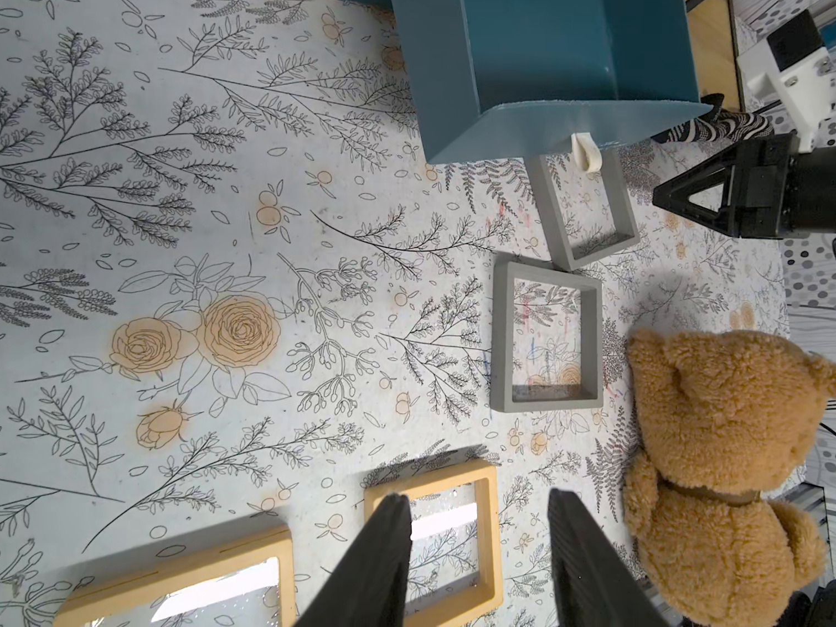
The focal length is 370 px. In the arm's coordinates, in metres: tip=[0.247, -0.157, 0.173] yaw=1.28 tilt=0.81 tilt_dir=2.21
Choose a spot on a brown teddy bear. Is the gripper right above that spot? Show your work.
Brown teddy bear: pixel (734, 393)
Going straight down, the gripper lands at: (334, 417)
Error right in the picture ≈ 0.301 m
Error up in the picture ≈ 0.007 m
Picture right, in the arm's axes = (cos(yaw), sin(yaw)) = (cos(1.28), sin(1.28)) = (0.287, 0.958)
Picture up, in the arm's axes = (-sin(yaw), cos(yaw)) = (-0.958, 0.287)
Move = error right × picture right + error up × picture up = 0.301 × (0.287, 0.958) + 0.007 × (-0.958, 0.287) = (0.080, 0.290) m
Goal = tip + move = (0.247, -0.157) + (0.080, 0.290) = (0.327, 0.133) m
Length of the move = √(0.080² + 0.290²) = 0.301 m
Lined up (within 0.02 m)? 0.301 ≥ 0.02, so no
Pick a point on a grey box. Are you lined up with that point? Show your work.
Grey box: pixel (506, 402)
Going straight down, the gripper lands at: (334, 417)
Error right in the picture ≈ 0.122 m
Error up in the picture ≈ 0.003 m
Picture right, in the arm's axes = (cos(yaw), sin(yaw)) = (cos(1.28), sin(1.28)) = (0.287, 0.958)
Picture up, in the arm's axes = (-sin(yaw), cos(yaw)) = (-0.958, 0.287)
Move = error right × picture right + error up × picture up = 0.122 × (0.287, 0.958) + 0.003 × (-0.958, 0.287) = (0.032, 0.118) m
Goal = tip + move = (0.247, -0.157) + (0.032, 0.118) = (0.279, -0.039) m
Length of the move = √(0.032² + 0.118²) = 0.122 m
Lined up (within 0.02 m)? 0.122 ≥ 0.02, so no
